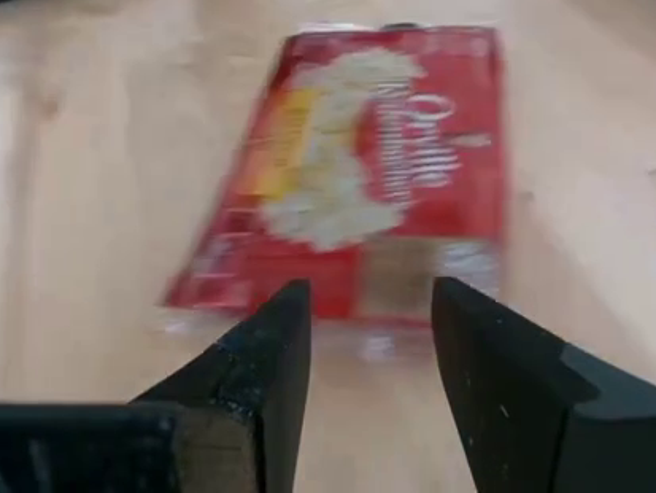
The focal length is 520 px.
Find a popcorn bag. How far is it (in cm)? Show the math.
Pixel: (361, 199)
Edges: (229, 175), (502, 175)
Apparent span = 502 - 229 = 273 px
Actual span: about 9.6 cm
Distance from the camera = focal length * actual span / apparent span = 520 * 9.6 / 273 = 18.3 cm
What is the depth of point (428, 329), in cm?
15.1
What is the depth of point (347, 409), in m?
0.146
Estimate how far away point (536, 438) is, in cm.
6.5
